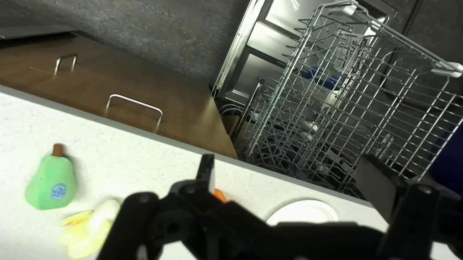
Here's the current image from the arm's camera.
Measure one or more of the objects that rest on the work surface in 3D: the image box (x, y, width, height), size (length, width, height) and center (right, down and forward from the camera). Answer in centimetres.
green pear plush toy: [25, 144, 51, 66], [8.0, 6.5, 5.7], [-27.5, 7.2, 41.6] cm

